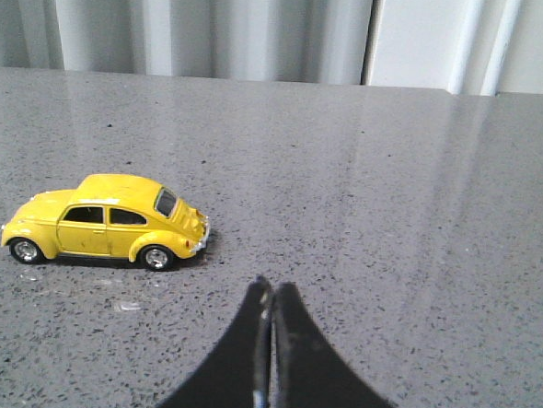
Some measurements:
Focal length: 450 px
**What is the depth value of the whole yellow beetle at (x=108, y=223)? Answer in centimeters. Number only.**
23.6

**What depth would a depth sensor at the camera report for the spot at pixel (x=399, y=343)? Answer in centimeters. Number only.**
21.1

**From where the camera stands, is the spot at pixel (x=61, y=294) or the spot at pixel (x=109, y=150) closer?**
spot at pixel (x=61, y=294)

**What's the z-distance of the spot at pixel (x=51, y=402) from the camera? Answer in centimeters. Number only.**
17.4

